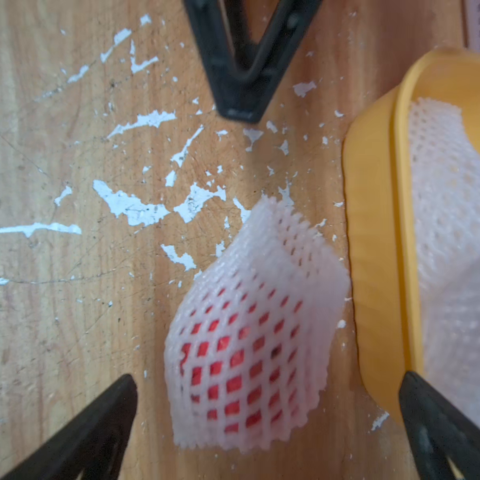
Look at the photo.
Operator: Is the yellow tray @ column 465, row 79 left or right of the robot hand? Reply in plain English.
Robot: Easy: right.
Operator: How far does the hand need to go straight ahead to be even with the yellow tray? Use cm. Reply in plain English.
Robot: Around 15.6 cm to go.
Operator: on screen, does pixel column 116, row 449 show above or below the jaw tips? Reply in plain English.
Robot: Pixel column 116, row 449 appears below the jaw tips in the image.
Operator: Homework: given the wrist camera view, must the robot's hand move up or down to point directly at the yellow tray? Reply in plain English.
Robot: I'd say up.
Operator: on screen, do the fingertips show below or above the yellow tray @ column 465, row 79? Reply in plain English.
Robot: In the photo, the fingertips are below the yellow tray @ column 465, row 79.
